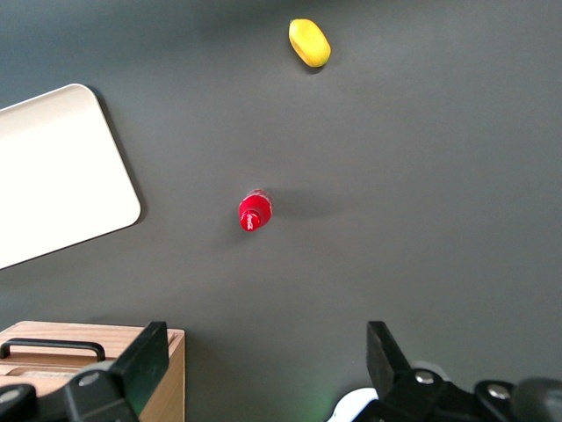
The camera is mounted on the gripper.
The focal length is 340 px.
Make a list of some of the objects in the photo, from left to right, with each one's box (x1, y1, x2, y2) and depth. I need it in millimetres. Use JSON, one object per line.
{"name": "white rectangular tray", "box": [0, 84, 140, 269], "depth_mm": 618}
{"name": "wooden box", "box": [0, 322, 185, 422], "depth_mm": 526}
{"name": "red bottle", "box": [239, 189, 272, 231], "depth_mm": 501}
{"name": "yellow mango", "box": [289, 18, 331, 68], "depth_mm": 555}

